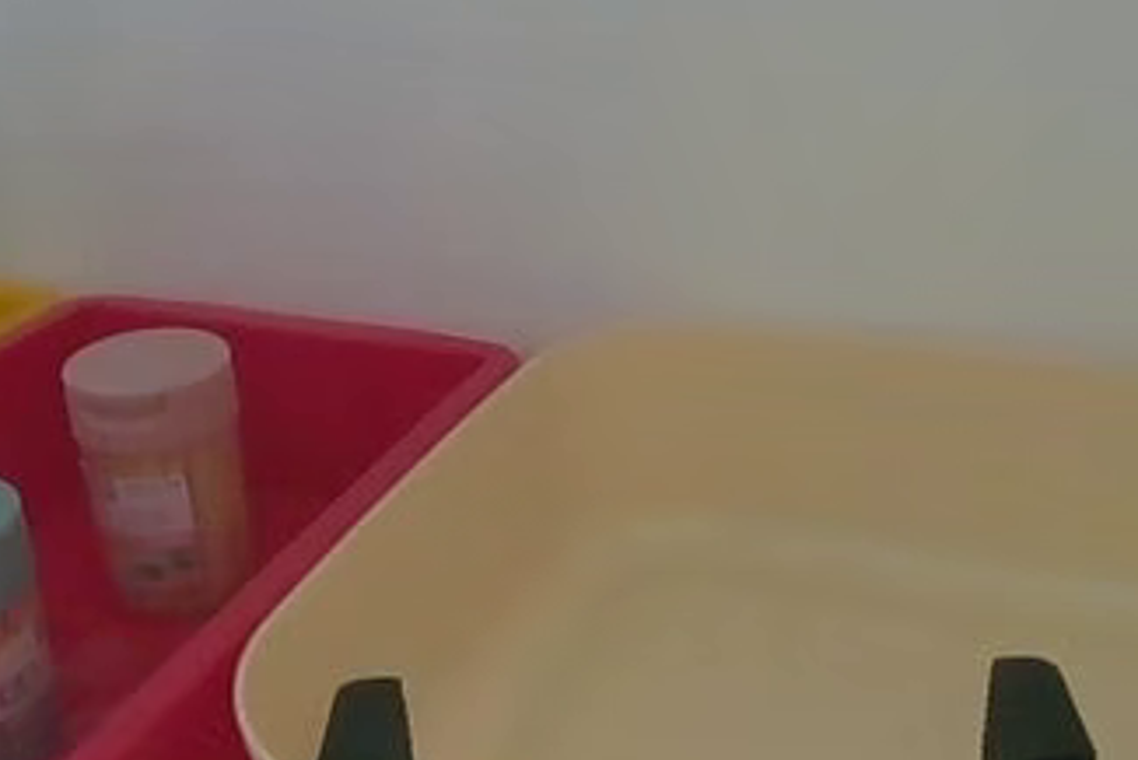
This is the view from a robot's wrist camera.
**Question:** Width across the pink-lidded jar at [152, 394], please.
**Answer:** Close to 0.043 metres.

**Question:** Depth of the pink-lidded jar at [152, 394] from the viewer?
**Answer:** It's about 0.398 metres away.

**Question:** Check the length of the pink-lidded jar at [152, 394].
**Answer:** 0.088 metres or so.

